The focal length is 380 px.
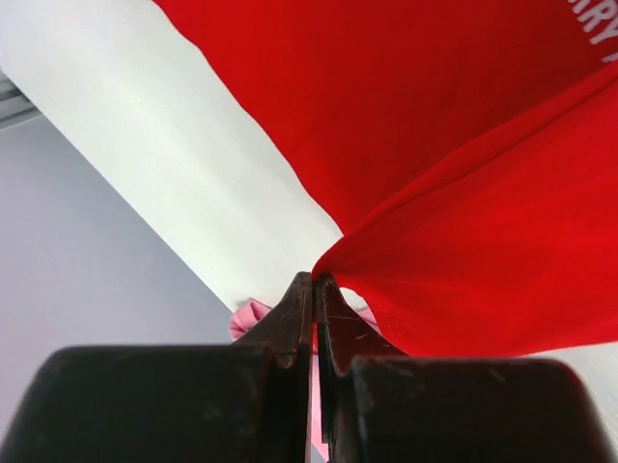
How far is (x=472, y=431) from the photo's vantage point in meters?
0.029

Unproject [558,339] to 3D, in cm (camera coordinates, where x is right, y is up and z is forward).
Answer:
(11.9, -5.2, 18.2)

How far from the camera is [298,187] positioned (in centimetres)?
22.8

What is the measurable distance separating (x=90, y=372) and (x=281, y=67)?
0.177 meters

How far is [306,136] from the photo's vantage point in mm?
200

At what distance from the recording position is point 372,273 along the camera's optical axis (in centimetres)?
18.8

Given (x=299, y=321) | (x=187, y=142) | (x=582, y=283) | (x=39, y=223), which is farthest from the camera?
(x=39, y=223)

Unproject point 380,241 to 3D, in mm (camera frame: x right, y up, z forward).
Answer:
(32, -5, 182)

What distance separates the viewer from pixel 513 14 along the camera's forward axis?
0.128 meters

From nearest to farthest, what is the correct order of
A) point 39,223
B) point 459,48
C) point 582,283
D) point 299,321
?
point 299,321 → point 459,48 → point 582,283 → point 39,223

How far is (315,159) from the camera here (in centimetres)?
20.5

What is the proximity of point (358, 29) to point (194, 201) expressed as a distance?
192 mm

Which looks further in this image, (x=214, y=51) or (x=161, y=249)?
(x=161, y=249)

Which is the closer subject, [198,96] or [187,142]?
[198,96]

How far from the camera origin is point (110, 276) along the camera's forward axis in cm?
38.9

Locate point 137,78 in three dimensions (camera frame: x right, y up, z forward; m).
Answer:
(-0.118, 0.103, 0.249)

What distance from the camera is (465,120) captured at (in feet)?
0.514

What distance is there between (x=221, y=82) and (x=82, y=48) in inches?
5.05

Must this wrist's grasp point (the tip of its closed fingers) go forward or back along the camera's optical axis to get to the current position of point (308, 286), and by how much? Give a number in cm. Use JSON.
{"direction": "back", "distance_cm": 2.7}

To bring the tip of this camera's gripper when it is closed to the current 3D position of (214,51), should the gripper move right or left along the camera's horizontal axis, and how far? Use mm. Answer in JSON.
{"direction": "left", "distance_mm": 54}

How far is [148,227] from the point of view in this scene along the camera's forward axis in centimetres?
38.4

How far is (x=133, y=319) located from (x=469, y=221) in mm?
347

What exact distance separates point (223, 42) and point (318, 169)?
81 mm

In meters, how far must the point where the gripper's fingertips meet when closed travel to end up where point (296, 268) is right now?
0.129

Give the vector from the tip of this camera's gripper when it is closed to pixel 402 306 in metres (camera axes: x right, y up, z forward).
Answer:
(0.046, -0.021, 0.053)

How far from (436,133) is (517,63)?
0.132 feet
